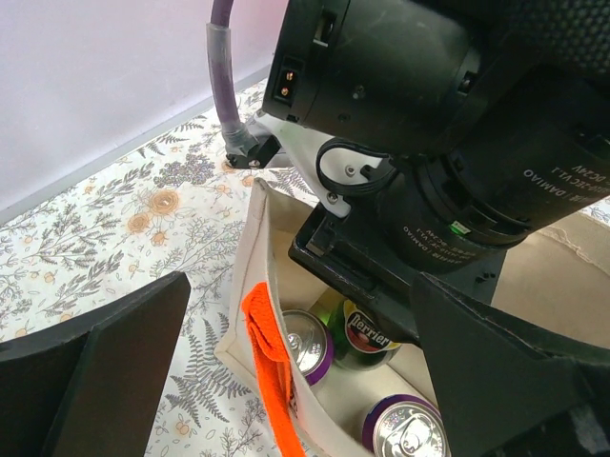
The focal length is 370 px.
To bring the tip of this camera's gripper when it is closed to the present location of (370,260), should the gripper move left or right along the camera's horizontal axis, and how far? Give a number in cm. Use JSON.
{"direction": "right", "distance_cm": 3.4}

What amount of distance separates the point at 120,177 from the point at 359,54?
19.95 inches

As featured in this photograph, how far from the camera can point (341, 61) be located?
95 millimetres

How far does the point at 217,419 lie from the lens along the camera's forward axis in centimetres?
37.0

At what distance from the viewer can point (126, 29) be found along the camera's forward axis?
1.473ft

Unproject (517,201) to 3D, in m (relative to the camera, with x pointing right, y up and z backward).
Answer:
(0.069, 0.011, -0.122)

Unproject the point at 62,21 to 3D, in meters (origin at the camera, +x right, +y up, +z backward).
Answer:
(-0.268, 0.233, -0.400)

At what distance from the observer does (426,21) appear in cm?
9.0

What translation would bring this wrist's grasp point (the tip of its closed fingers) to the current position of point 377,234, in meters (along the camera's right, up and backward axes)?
(0.038, 0.018, -0.030)

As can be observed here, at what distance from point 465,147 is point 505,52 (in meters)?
0.040

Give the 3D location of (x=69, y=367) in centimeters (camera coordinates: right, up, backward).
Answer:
(-4.8, -2.7, -7.4)

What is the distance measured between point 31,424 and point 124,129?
560 millimetres

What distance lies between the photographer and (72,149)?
51.1 cm

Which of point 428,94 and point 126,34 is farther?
point 126,34

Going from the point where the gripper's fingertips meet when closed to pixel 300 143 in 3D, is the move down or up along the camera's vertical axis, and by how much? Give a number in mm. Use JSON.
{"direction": "up", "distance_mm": 62}

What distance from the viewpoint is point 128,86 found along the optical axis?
0.501 m

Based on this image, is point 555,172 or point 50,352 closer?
point 50,352

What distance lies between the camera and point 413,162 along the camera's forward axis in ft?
0.499

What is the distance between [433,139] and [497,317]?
0.054m

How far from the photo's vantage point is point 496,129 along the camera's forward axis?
11.4 cm

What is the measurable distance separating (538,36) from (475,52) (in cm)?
1.4

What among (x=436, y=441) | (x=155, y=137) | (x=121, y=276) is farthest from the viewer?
(x=155, y=137)

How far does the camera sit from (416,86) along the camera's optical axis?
9.8cm

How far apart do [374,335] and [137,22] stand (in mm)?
462

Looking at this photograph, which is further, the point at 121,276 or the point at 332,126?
the point at 121,276

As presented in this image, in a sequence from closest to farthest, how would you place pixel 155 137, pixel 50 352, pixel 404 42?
1. pixel 50 352
2. pixel 404 42
3. pixel 155 137

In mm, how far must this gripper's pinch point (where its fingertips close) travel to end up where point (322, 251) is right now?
34
